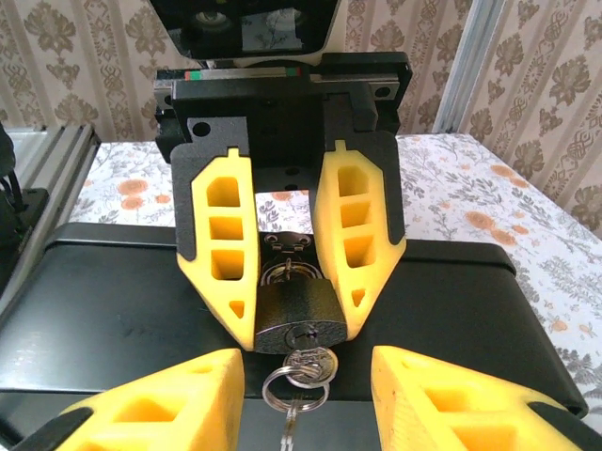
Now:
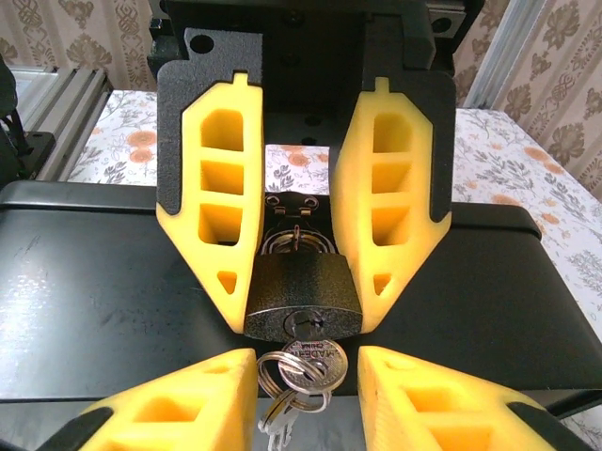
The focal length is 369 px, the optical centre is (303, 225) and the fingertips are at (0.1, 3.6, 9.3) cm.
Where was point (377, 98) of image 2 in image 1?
[338, 155]
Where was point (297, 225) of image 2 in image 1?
[289, 258]
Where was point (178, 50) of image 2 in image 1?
[180, 130]
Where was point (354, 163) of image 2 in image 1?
[326, 206]
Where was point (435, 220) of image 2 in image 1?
[394, 243]
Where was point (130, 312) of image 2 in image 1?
[148, 326]
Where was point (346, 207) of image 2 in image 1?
[325, 240]
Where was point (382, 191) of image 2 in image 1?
[350, 225]
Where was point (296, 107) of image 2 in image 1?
[278, 162]
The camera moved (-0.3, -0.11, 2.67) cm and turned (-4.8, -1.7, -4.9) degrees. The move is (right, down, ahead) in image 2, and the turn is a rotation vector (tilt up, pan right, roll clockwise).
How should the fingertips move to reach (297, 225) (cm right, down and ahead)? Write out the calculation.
Same point in image 1: (289, 258)
Lens distortion: small
Without the rotation = (289, 258) rotated by (4.8, 1.7, 4.9) degrees = (299, 226)
Disparity in x = 299 - 297 = 2 px, too small to triangulate
Depth by eye ≈ 13.8 cm
Right of the camera = (x - centre x) × depth / focal length = (297 - 303) × 13.8 / 369 = -0.2 cm
Down from the camera = (y - centre y) × depth / focal length = (225 - 225) × 13.8 / 369 = 0.0 cm
From the fingertips = (right, down, depth) - fingertips = (-0.2, 0.0, 13.8) - (0.1, 3.6, 9.3) = (-0.3, -3.6, 4.5) cm
Would the fingertips close on that exact spot? no
